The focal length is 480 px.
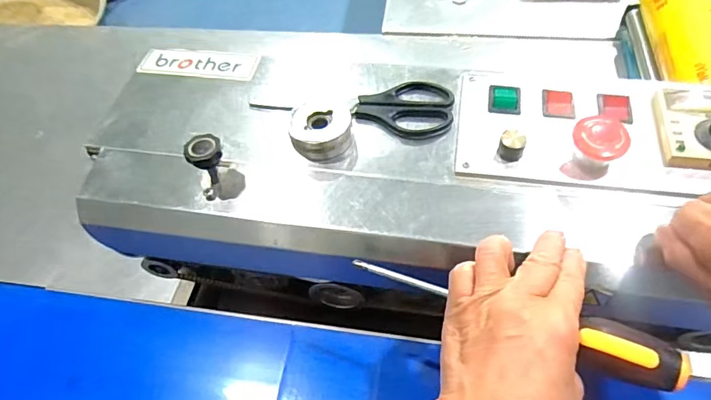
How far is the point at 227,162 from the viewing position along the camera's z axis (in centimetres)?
37.2

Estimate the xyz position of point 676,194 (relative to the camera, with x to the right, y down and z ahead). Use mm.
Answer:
(217, -4, 317)

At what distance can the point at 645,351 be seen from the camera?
24.9 centimetres

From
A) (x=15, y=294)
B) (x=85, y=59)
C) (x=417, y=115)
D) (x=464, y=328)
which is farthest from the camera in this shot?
(x=85, y=59)

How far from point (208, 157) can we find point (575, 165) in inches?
10.19

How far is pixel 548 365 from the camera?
0.229 meters

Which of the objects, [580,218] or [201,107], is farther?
[201,107]

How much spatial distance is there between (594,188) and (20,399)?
47.7 cm

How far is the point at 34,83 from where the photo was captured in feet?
2.718

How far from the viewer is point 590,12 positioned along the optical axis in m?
0.873

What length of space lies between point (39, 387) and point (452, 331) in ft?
1.159

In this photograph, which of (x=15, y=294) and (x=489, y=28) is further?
(x=489, y=28)

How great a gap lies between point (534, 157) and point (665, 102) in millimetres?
113

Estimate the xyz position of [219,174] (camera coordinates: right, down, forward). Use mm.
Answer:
(-101, -19, 365)

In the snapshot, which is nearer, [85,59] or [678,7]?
[678,7]

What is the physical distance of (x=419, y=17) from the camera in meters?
0.897

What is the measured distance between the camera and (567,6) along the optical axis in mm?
888

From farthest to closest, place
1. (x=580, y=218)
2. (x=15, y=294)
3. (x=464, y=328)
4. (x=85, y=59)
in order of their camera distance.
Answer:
(x=85, y=59) → (x=15, y=294) → (x=580, y=218) → (x=464, y=328)

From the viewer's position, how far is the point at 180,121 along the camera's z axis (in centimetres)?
40.3

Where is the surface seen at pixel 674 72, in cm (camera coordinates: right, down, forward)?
(43.2, -17.3, 63.7)

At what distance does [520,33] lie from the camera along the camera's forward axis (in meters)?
0.864

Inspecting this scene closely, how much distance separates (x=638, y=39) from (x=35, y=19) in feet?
7.031

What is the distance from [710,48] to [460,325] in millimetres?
613
